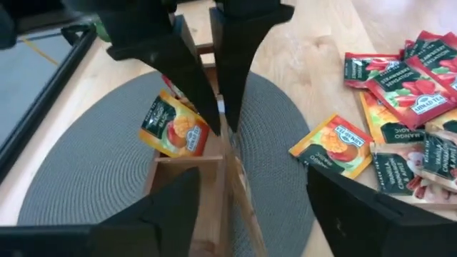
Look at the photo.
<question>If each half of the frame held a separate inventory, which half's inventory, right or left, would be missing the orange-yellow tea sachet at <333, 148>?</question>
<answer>Left</answer>
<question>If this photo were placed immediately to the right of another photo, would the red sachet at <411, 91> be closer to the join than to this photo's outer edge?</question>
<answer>No</answer>
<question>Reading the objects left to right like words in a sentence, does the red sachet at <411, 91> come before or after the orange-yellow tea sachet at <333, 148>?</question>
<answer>After</answer>
